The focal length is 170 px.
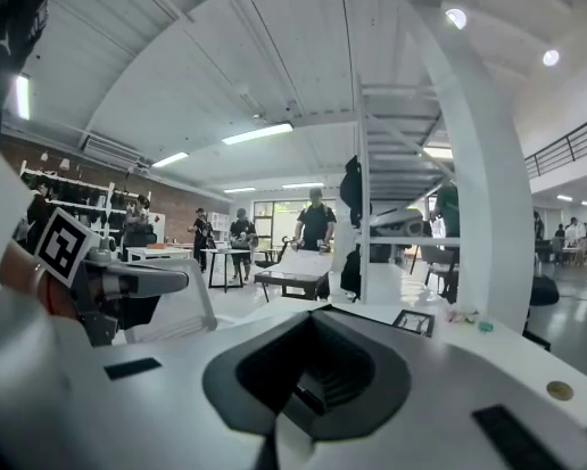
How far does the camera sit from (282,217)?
4927 millimetres

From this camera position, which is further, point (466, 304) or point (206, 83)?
point (206, 83)

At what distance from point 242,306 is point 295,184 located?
129.37 inches

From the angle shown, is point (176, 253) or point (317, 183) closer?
point (176, 253)

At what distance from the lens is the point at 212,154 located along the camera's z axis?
3.555 m

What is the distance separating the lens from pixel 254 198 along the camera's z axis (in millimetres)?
5241

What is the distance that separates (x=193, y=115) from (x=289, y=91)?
1.612 meters

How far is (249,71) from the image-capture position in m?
1.493

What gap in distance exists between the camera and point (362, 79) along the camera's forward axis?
1472 millimetres

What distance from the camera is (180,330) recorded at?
0.686 m

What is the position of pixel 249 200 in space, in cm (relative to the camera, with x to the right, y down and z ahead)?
(-138.0, -105.4, 525.8)

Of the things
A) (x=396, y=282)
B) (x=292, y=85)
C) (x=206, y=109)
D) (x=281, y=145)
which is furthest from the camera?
(x=281, y=145)

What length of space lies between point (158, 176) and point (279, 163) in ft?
10.861

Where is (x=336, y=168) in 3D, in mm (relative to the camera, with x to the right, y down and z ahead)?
(1055, -1666, 4021)

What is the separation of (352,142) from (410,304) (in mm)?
3064

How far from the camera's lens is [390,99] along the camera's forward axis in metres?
0.756

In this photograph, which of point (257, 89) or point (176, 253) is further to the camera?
point (176, 253)

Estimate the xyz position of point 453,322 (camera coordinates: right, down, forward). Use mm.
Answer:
(475, 280, 361)

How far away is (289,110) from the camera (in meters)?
2.210

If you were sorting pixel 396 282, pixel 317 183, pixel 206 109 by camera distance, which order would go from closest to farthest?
pixel 396 282
pixel 206 109
pixel 317 183

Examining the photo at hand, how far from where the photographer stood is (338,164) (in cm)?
397.6

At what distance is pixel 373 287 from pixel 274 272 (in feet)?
3.196

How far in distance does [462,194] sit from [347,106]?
222.6 centimetres
